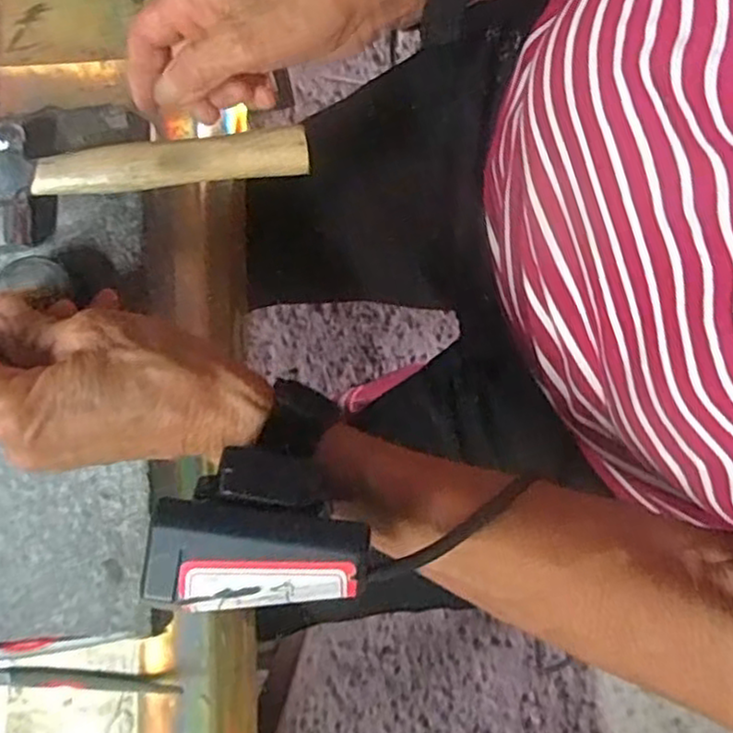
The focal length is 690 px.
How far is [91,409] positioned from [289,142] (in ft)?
0.509

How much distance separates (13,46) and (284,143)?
207mm

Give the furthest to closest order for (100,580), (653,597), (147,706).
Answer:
(147,706) → (100,580) → (653,597)

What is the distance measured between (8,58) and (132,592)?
31.2 cm

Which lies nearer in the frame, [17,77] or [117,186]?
[117,186]

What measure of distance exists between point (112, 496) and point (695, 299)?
0.838 feet

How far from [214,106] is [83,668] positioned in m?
0.287

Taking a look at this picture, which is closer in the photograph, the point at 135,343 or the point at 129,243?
the point at 135,343

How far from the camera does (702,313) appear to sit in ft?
0.747

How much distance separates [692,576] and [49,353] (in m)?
0.242

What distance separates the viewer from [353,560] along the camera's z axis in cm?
22.3

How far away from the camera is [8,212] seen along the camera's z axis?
315mm

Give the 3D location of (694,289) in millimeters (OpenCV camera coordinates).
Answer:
(110, -27, 229)

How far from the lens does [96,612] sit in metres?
0.319

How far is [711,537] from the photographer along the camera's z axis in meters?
0.261

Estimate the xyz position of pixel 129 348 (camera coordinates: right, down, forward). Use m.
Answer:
(-0.084, -0.008, 0.248)

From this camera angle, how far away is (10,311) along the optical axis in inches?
10.60

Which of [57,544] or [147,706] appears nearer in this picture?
[57,544]

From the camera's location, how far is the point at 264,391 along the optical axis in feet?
0.844

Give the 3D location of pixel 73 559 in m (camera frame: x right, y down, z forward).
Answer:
(-0.128, 0.081, 0.321)

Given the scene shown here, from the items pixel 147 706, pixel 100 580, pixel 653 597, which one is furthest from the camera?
pixel 147 706

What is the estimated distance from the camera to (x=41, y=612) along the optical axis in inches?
12.60

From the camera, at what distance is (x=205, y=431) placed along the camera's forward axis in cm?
25.4
